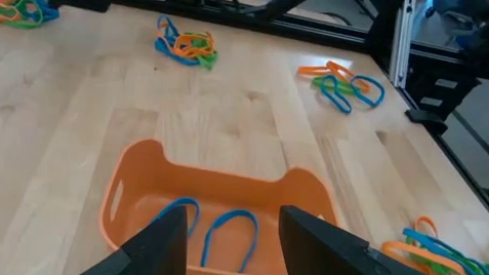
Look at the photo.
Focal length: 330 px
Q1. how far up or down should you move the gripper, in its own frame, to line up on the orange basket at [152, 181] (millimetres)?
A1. The up/down move of the end effector in its own frame that lines it up with the orange basket at [152, 181] is 47 millimetres down.

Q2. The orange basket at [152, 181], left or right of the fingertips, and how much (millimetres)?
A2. For the fingers to line up with the orange basket at [152, 181], the hand should shift 52 millimetres to the left.

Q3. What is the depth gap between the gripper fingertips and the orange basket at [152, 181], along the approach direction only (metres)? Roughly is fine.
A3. Counting only the direction the gripper points, the orange basket at [152, 181] is ahead of the jaw tips by 0.15 metres.

